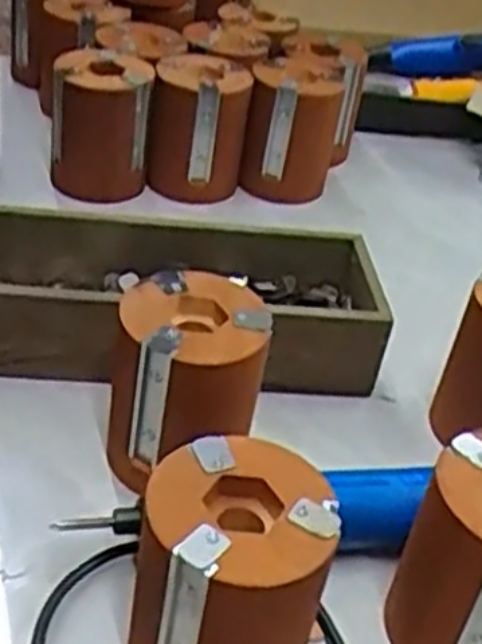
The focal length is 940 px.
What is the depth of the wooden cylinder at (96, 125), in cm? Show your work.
Endpoints: (105, 50), (91, 203)
Actual size ≈ 12.1 cm
Size in pixels = sqrt((105 - 91)^2 + (203 - 50)^2) = 154 px
Depth = focal length * actual size / size in pixels = 940 * 12.1 / 154 = 73.9 cm
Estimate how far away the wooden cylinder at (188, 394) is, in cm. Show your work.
Endpoints: (145, 278), (144, 492)
Actual size ≈ 11.3 cm
Size in pixels = sqrt((145 - 144)^2 + (492 - 278)^2) = 214 px
Depth = focal length * actual size / size in pixels = 940 * 11.3 / 214 = 49.6 cm
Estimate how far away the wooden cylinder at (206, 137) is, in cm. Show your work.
Endpoints: (205, 54), (185, 203)
Actual size ≈ 12.1 cm
Size in pixels = sqrt((205 - 185)^2 + (203 - 54)^2) = 150 px
Depth = focal length * actual size / size in pixels = 940 * 12.1 / 150 = 75.8 cm
